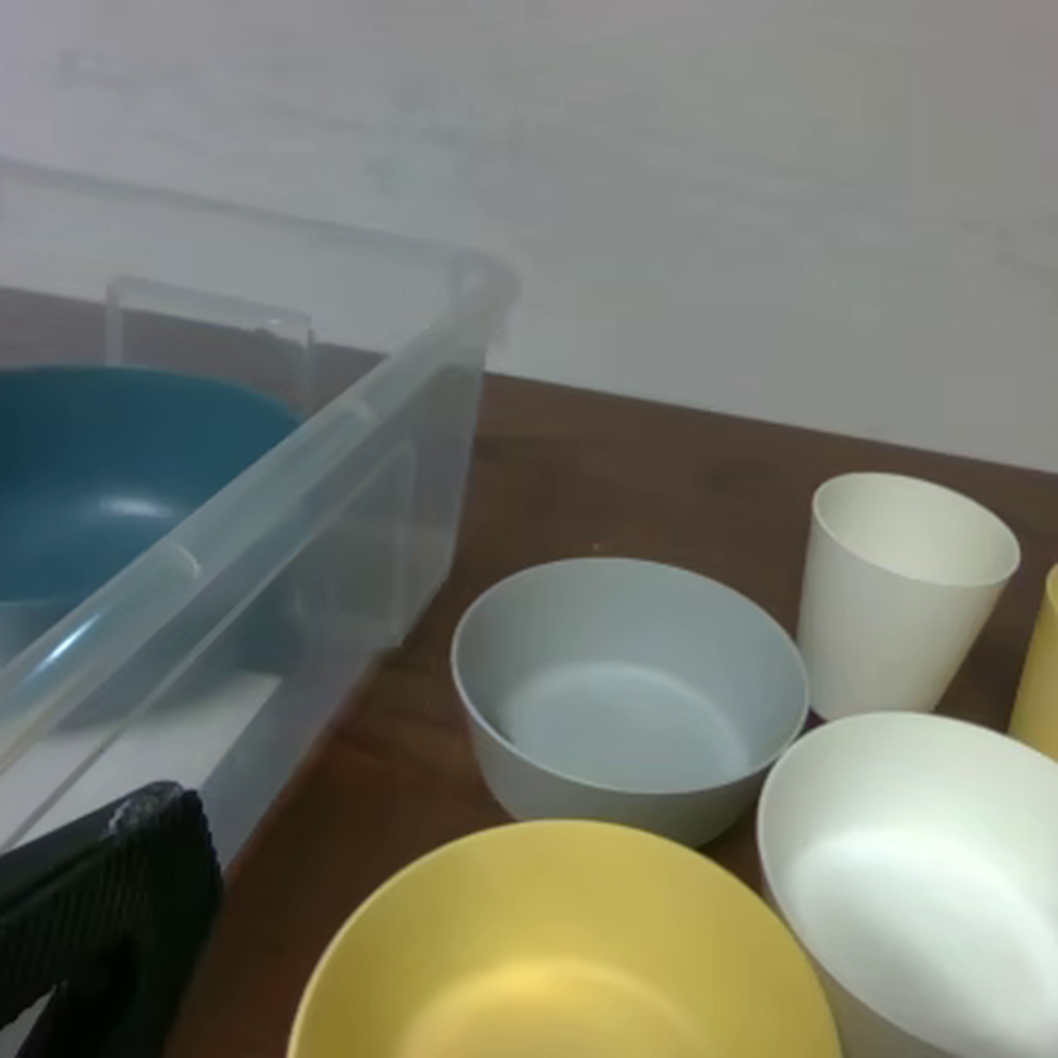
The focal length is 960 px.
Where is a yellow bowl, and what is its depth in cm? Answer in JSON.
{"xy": [562, 941], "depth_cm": 26.2}
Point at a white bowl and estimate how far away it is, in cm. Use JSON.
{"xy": [947, 847], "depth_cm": 31.9}
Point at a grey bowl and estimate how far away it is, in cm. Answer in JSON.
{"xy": [627, 671], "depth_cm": 38.0}
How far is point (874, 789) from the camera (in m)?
0.316
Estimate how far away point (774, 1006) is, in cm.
23.0
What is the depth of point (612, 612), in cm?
37.4
